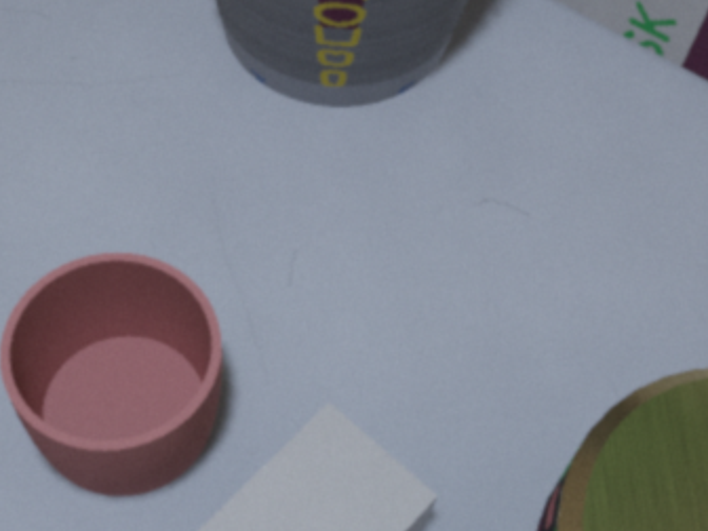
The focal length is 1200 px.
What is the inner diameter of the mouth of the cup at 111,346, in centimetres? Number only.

4.3

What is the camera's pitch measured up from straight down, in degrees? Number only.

31

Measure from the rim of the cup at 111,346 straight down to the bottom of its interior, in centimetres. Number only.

3.3

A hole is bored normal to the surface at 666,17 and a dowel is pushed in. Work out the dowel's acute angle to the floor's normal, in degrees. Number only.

90

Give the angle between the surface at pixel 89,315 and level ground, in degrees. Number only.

85

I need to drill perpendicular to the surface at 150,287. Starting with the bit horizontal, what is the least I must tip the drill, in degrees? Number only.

2

